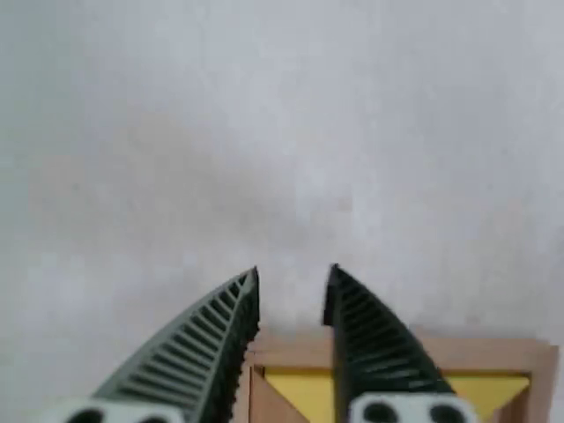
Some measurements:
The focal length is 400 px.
What depth would a depth sensor at the camera report for pixel 387,115?
Approx. 13.9 centimetres
What depth would a depth sensor at the camera report for pixel 237,210?
Approx. 14.1 centimetres
What depth would a depth sensor at the camera report for pixel 541,321?
Approx. 15.0 centimetres
What depth would a depth sensor at the camera report for pixel 118,305?
Approx. 14.3 centimetres
